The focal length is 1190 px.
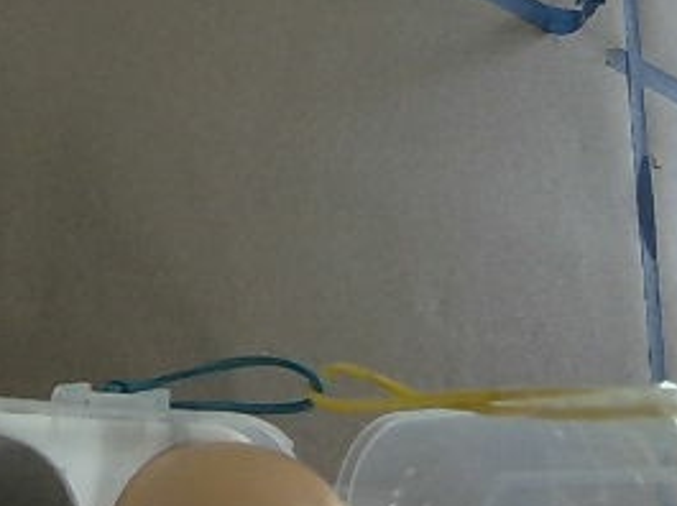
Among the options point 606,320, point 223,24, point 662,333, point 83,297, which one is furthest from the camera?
point 662,333

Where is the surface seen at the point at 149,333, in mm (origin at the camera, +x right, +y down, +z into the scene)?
(-43, 18, 271)

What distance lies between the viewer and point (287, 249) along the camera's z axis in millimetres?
310

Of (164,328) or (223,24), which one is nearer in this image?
(164,328)

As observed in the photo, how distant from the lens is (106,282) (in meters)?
0.263

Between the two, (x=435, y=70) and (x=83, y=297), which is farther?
(x=435, y=70)

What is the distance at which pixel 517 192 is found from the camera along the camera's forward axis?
39.6cm

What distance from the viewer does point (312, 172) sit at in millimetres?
322

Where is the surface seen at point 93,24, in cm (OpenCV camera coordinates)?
(-5.7, -5.3, 27.0)

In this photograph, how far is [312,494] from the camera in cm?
22.6

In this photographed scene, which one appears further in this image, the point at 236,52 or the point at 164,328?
the point at 236,52

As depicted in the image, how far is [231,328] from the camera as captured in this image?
29.1cm

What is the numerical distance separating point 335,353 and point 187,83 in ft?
0.269

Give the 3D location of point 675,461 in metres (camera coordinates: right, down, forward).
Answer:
(0.057, 0.035, 0.213)

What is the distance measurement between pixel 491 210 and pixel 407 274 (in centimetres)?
5.1

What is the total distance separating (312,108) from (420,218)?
0.051m

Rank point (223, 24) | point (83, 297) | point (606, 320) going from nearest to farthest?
1. point (83, 297)
2. point (223, 24)
3. point (606, 320)

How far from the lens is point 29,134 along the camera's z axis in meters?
0.253

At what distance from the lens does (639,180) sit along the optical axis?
462 millimetres

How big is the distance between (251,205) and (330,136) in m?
0.040

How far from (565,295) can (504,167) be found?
49 mm

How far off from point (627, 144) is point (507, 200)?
0.091 meters

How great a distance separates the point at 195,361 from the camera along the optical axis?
0.281m
